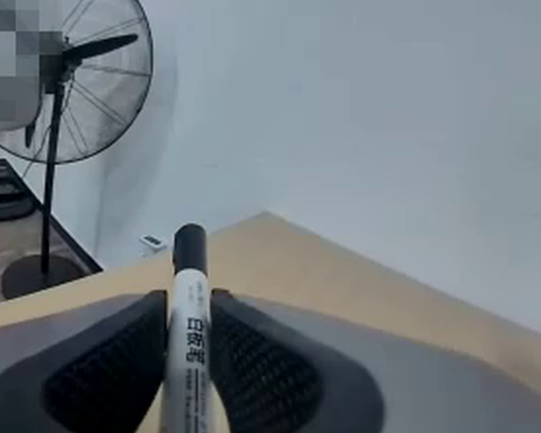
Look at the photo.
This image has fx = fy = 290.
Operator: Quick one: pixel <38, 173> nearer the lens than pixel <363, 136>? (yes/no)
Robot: No
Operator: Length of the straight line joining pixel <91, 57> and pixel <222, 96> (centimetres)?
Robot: 44.8 cm
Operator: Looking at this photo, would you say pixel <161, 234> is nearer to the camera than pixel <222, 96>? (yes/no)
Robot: No
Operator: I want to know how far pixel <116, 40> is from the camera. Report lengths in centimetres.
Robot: 70.7 cm
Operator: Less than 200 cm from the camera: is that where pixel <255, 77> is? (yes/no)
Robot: Yes
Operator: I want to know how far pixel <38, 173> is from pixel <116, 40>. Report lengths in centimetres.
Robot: 126.8 cm
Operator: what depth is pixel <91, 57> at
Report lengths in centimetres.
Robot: 71.1 cm
